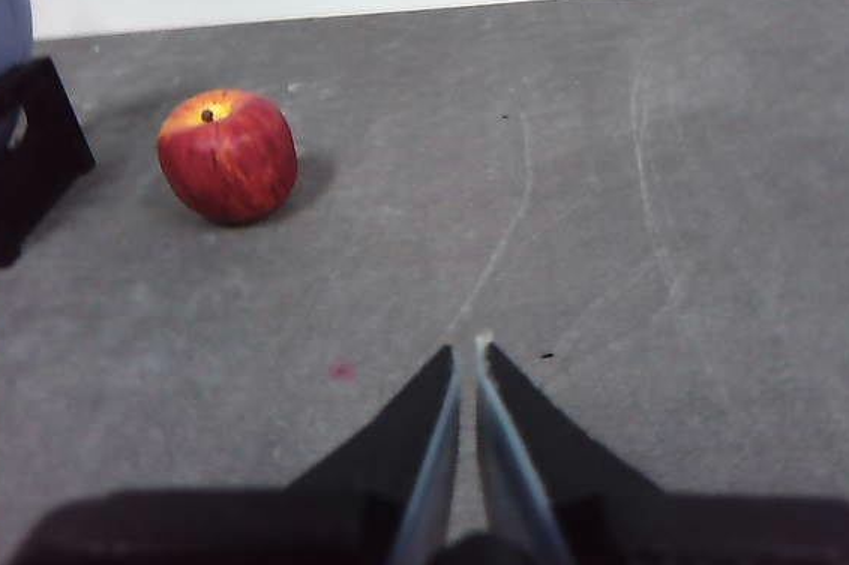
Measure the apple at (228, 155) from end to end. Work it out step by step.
True size ≈ 8.0 cm
Endpoints: (198, 94), (260, 217)
Size in pixels = sqrt((260 - 198)^2 + (217 - 94)^2) = 138 px
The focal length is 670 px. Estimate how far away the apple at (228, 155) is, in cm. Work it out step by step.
Depth = focal length * true size / size in pixels = 670 * 8.0 / 138 = 38.8 cm
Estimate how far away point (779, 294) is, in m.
0.317
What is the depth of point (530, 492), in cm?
8.1
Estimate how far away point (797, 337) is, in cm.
29.3
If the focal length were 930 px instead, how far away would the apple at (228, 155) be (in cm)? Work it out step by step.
Depth = focal length * true size / size in pixels = 930 * 8.0 / 138 = 53.9 cm
